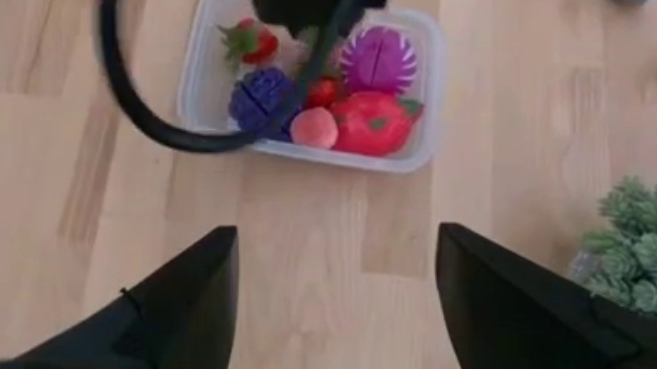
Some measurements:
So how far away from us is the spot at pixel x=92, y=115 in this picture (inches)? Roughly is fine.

15

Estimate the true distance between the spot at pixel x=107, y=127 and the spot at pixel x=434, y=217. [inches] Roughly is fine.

10

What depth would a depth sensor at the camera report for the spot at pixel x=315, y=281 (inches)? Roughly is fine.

15

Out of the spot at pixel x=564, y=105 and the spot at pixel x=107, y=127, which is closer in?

spot at pixel x=107, y=127

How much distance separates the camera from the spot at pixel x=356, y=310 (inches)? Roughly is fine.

15

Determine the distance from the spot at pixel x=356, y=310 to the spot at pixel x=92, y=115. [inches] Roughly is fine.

9

